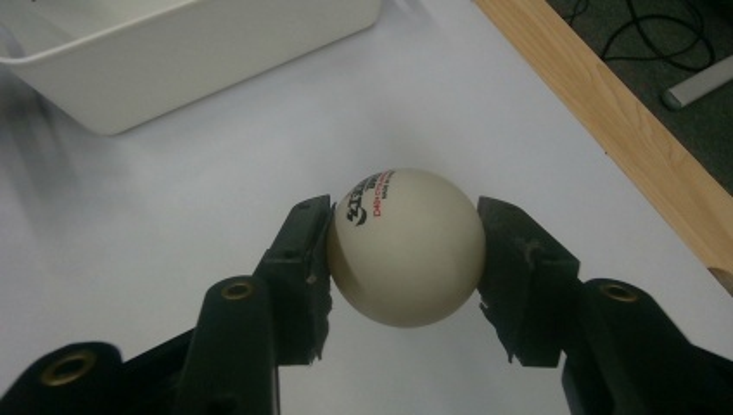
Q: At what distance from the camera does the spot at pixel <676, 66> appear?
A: Roughly 1207 millimeters.
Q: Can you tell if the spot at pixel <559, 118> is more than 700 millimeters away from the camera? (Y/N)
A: N.
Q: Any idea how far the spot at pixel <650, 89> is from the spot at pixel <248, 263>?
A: Close to 1387 millimeters.
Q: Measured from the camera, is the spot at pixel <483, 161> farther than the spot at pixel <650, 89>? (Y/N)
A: N.
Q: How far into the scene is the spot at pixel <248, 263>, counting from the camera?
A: 273 millimeters, roughly.
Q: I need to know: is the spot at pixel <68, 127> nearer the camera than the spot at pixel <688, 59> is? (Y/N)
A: Y.
